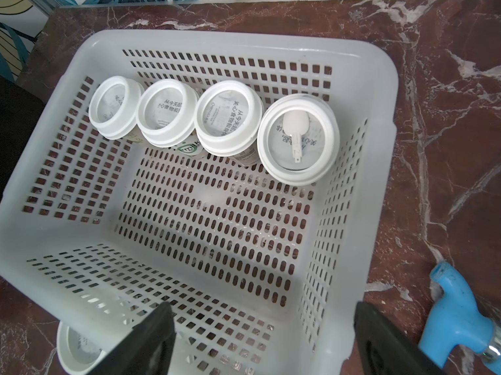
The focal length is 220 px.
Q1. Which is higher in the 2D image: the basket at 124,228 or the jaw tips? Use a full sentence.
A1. In the 2D image, the basket at 124,228 appears higher than the jaw tips.

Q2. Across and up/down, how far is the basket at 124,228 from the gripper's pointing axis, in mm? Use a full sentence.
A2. In the gripper's frame, pointing the fingers straight at the basket at 124,228 calls for a shift of 194 millimetres left and 97 millimetres down.

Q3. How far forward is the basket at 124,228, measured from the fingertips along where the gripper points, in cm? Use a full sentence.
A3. Moving straight along its axis, the tool tip reaches the level of the basket at 124,228 after 18.8 centimetres.

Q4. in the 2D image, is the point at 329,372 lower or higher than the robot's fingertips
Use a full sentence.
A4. The point at 329,372 is lower in the 2D image.

